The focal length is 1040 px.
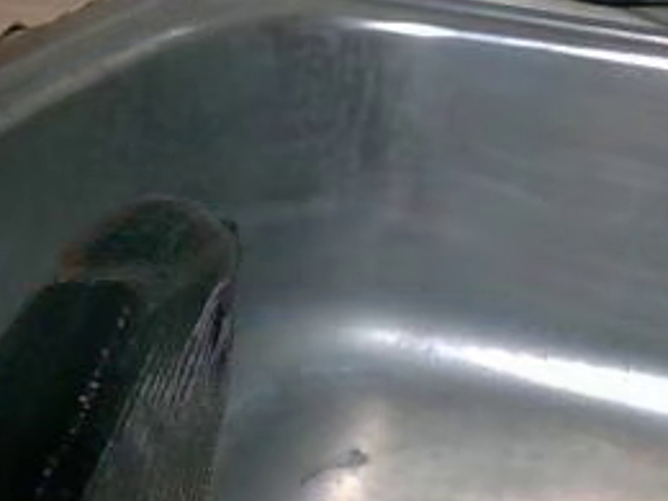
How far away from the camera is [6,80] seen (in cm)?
33.7

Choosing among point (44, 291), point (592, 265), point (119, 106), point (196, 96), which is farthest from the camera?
point (592, 265)

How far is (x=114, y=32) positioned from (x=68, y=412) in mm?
351

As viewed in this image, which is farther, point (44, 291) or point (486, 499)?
point (486, 499)

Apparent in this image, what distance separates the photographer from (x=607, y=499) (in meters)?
0.447

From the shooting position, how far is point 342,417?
0.484 meters

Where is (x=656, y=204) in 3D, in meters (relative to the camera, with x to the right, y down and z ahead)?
(0.154, -0.022, 0.472)

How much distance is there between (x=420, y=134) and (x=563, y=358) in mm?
133

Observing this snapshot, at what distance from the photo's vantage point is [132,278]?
0.081 m

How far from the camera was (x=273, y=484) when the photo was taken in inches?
17.77

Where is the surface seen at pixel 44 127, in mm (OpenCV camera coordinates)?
(-92, -41, 340)

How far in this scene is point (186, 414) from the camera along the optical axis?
0.275 ft

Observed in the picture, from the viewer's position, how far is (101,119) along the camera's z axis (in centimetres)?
37.4

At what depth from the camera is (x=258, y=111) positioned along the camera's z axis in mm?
454

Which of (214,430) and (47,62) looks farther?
(47,62)

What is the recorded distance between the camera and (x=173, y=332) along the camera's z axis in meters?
0.081

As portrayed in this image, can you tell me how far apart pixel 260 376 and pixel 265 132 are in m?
0.114

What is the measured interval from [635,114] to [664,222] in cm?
5.5

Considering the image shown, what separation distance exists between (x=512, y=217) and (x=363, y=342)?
9.6 centimetres

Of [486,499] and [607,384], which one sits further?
[607,384]

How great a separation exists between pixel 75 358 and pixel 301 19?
0.403m

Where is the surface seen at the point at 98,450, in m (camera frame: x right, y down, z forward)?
(-0.014, 0.012, 0.067)

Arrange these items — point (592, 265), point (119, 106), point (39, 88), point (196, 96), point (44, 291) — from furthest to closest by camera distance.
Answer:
point (592, 265) > point (196, 96) > point (119, 106) > point (39, 88) > point (44, 291)
